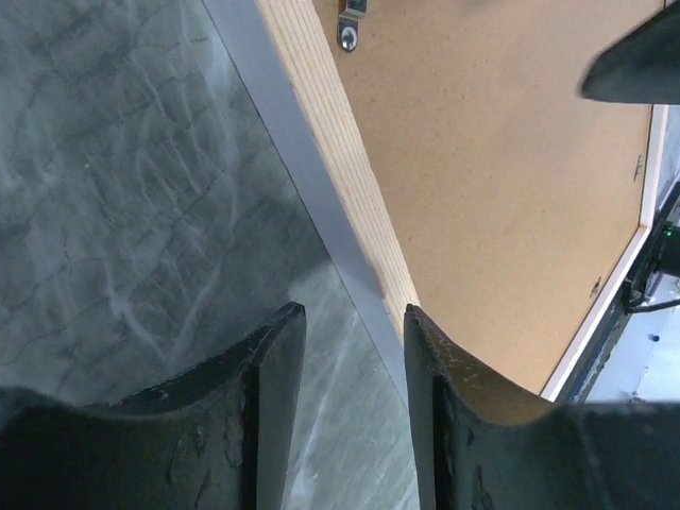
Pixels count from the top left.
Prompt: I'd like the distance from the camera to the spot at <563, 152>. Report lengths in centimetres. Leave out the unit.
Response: 26.3

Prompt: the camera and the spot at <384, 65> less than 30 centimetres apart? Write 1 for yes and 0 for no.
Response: 1

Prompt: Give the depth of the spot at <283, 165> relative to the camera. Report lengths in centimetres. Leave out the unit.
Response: 13.8

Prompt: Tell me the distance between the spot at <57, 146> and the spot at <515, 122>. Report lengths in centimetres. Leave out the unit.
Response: 18.7

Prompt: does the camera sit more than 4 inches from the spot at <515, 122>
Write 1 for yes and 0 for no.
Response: 1

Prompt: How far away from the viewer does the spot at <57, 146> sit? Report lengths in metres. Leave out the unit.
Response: 0.098

